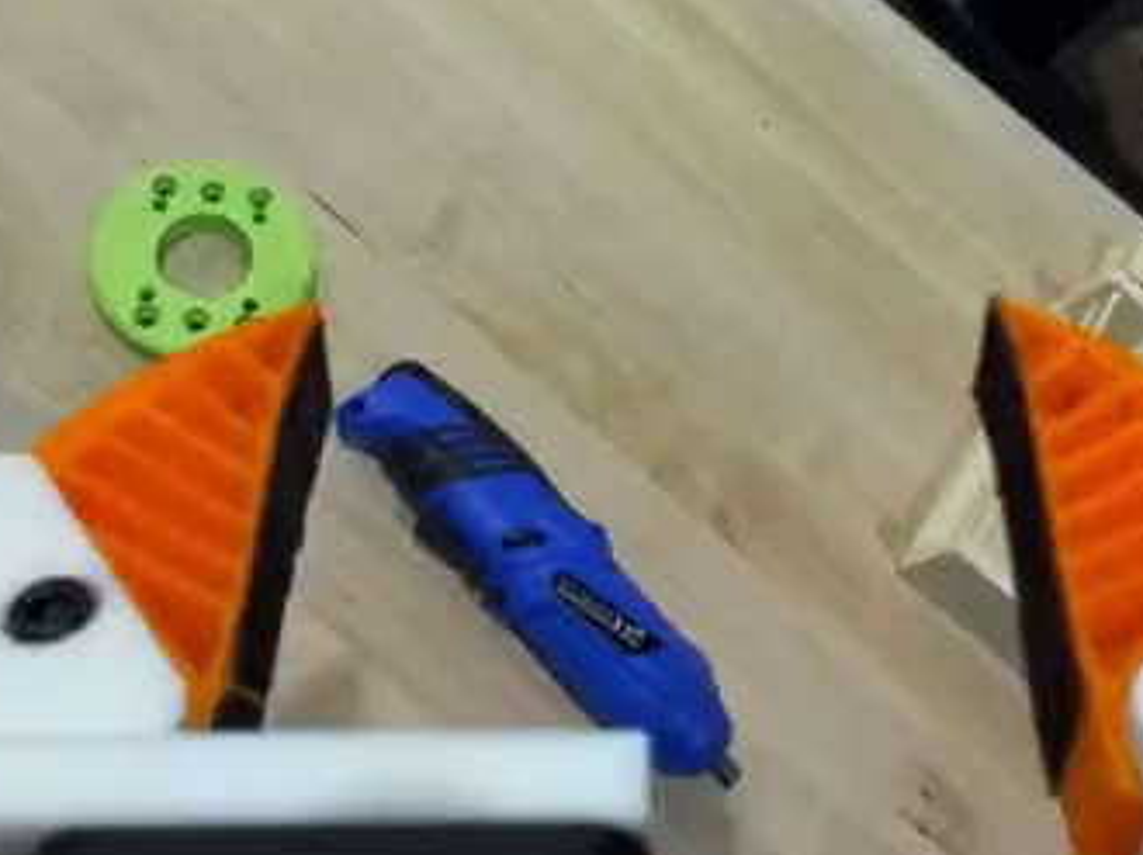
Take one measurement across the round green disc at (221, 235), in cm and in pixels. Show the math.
Physical span: about 8.6 cm
Edge pixels: (92, 286), (296, 207)
Span in pixels = sqrt((296 - 92)^2 + (286 - 207)^2) = 219 px
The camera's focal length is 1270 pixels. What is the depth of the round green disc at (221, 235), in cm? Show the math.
Depth = focal length * physical span / span in pixels = 1270 * 8.6 / 219 = 49.9 cm
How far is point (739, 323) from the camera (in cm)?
61.2
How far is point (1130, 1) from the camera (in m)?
2.075
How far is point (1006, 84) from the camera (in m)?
1.840
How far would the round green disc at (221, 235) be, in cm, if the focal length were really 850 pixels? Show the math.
Depth = focal length * physical span / span in pixels = 850 * 8.6 / 219 = 33.4 cm
